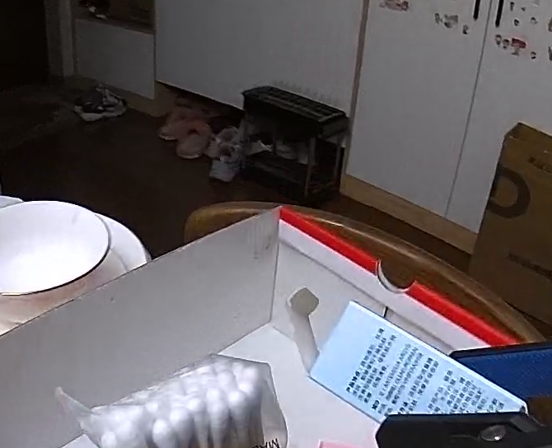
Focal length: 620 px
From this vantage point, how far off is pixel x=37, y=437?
1.1 feet, roughly.
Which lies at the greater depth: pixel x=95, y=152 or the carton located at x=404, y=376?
Probably pixel x=95, y=152.
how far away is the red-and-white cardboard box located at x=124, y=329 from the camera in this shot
I'd estimate 1.2 feet.
